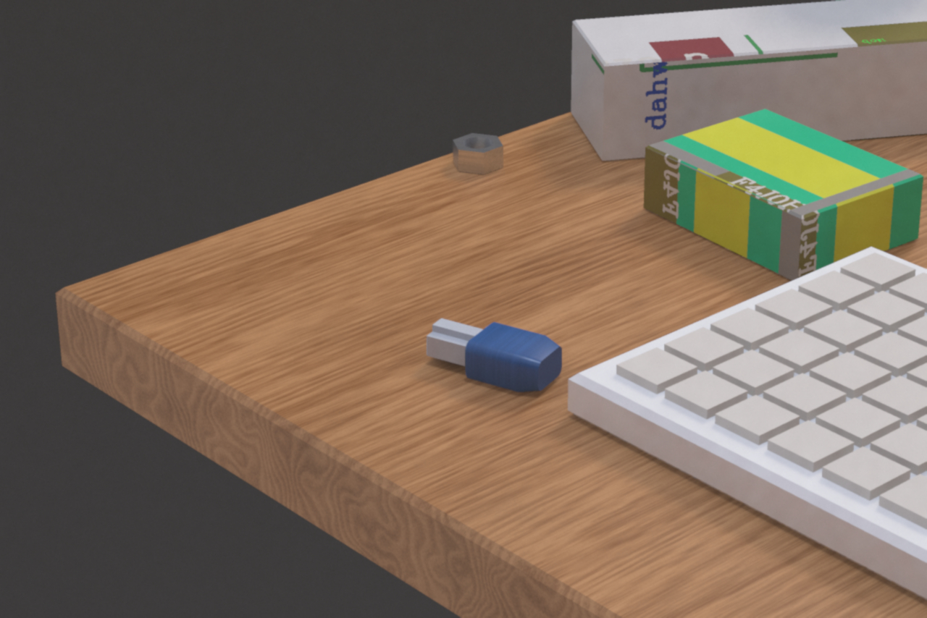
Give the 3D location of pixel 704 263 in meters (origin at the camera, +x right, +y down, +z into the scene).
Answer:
(0.077, -0.015, 0.763)

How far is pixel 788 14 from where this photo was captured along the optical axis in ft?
2.842

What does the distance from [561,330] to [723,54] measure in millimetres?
156

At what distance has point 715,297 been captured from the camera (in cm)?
74.1

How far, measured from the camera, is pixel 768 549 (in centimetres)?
61.0

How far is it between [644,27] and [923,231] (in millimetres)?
135

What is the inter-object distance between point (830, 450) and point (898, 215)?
0.167 meters

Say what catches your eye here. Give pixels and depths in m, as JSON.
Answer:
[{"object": "box", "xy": [781, 192], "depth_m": 0.754}, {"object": "nut", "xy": [478, 153], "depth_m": 0.825}]

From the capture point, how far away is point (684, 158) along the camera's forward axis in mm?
780

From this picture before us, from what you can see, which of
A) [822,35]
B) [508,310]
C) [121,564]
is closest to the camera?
[508,310]

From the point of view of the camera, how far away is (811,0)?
149.8 centimetres

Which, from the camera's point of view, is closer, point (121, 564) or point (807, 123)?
point (807, 123)

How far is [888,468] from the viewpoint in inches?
24.11

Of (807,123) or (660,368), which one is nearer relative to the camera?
(660,368)

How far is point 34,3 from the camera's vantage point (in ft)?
3.640

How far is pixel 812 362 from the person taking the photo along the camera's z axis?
0.666 m

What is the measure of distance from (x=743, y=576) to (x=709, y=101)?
0.276 meters

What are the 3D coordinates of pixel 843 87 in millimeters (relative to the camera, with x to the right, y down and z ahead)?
(135, -79, 843)
